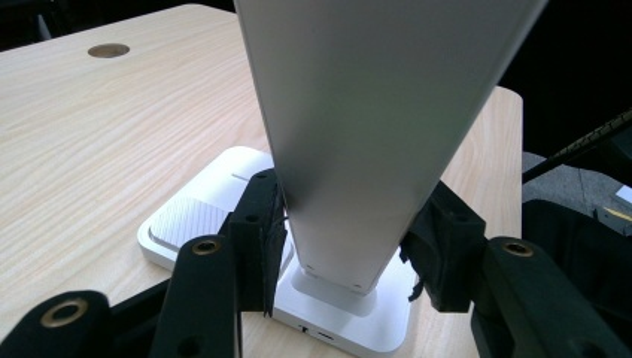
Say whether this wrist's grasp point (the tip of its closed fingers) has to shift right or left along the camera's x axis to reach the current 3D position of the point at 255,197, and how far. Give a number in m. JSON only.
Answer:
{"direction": "left", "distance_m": 0.026}

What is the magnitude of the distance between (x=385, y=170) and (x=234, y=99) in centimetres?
33.5

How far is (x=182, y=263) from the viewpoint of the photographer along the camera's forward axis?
66 millimetres

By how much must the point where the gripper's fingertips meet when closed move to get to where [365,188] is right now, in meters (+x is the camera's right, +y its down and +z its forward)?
(0.002, -0.005, -0.039)

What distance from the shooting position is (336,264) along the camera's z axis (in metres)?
0.14

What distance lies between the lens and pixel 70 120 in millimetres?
307

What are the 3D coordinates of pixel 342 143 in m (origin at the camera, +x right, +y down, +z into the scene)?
(0.005, -0.007, 0.065)

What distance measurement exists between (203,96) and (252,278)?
0.33m

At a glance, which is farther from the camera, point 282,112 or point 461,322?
point 461,322

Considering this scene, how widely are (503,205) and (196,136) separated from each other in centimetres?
28.7

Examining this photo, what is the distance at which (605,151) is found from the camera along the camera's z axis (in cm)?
34.1

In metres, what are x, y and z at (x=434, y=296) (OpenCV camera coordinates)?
(0.031, 0.031, 0.084)

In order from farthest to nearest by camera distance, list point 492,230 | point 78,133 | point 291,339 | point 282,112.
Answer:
point 78,133, point 492,230, point 291,339, point 282,112

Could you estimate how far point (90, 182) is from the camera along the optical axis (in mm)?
250

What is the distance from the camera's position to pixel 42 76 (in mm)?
359

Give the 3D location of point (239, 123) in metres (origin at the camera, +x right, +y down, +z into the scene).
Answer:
(-0.080, -0.058, 0.336)

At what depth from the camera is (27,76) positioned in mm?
356

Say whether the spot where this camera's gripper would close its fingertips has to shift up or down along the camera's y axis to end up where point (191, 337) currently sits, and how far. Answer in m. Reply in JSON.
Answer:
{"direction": "down", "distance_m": 0.017}

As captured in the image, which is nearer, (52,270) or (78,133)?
(52,270)

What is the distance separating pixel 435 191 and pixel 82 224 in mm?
234

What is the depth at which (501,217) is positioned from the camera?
0.885 ft

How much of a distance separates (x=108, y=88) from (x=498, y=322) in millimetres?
417

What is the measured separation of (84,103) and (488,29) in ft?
1.30

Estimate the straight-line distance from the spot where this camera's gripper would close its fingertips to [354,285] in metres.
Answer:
0.07

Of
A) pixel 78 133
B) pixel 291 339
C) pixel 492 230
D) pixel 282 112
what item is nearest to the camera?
pixel 282 112

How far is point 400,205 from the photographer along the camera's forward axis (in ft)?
0.25

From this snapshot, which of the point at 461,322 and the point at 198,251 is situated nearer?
the point at 198,251
